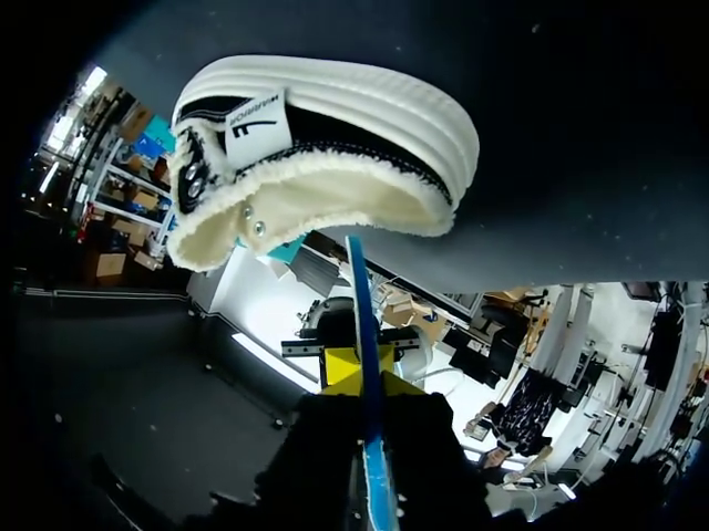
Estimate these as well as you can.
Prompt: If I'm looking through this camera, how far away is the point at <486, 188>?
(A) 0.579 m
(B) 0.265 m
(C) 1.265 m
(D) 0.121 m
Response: (D)

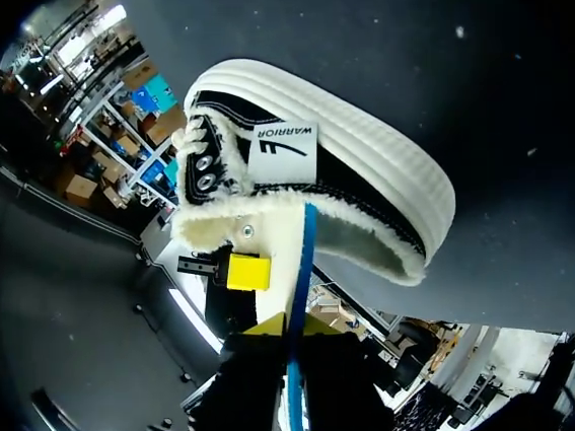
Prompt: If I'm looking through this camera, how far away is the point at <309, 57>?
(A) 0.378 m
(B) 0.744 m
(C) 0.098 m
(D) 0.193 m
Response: (C)

